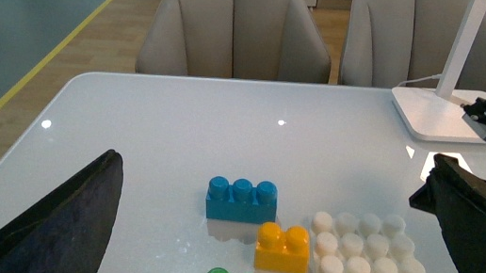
In image space, the end effector points at the blue plastic brick at (x=237, y=201) after moving down.
The gripper's remaining advance to be level with the blue plastic brick at (x=237, y=201) is 11 inches.
The blue plastic brick at (x=237, y=201) is positioned to the gripper's left.
